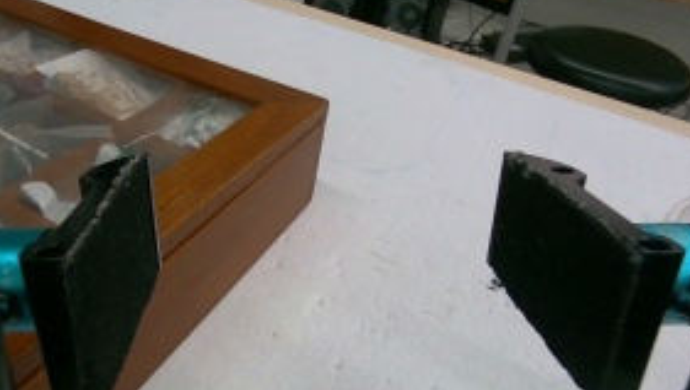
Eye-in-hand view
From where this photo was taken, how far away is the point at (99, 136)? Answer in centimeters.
21.0
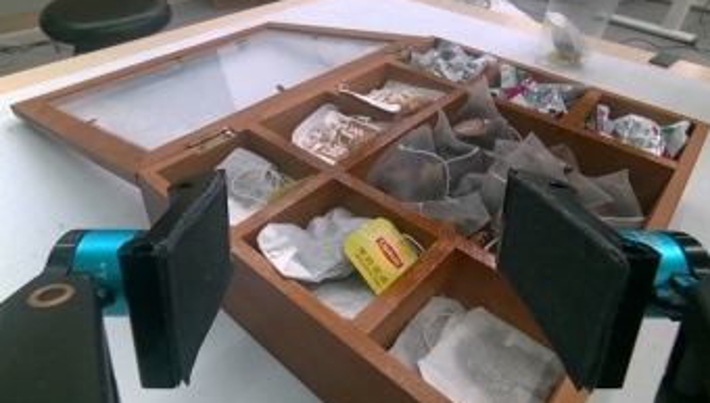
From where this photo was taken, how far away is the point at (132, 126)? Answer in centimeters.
32.8
